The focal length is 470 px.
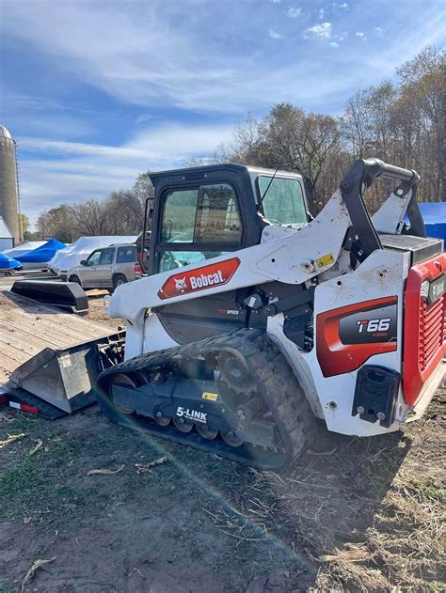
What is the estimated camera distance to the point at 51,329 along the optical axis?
6816 millimetres

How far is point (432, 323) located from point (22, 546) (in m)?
3.17

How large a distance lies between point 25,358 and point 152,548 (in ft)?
12.4

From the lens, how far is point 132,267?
15.3 meters

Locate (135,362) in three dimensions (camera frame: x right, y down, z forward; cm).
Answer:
(-79, 59, 418)

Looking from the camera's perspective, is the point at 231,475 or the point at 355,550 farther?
the point at 231,475

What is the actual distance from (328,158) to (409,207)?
25.6m

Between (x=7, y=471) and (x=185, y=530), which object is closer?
(x=185, y=530)

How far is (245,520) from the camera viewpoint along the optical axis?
3006mm

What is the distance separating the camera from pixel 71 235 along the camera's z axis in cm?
5712

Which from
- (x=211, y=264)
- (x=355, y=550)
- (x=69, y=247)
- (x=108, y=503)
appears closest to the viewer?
(x=355, y=550)

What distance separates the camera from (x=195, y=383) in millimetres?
3900

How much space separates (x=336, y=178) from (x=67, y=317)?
23.5 metres

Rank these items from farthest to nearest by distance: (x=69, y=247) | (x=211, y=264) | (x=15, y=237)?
(x=15, y=237) > (x=69, y=247) > (x=211, y=264)

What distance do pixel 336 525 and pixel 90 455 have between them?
2080 mm

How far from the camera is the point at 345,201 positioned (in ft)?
10.5

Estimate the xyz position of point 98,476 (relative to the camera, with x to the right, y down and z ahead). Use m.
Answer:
(-0.95, 1.38, 3.57)

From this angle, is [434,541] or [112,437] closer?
[434,541]

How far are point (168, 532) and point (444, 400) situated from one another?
10.5ft

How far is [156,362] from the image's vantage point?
3945mm

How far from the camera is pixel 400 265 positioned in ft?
9.71

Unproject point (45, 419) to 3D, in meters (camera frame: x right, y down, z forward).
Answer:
(-1.75, 1.22, 4.62)

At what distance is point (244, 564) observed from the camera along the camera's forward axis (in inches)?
103
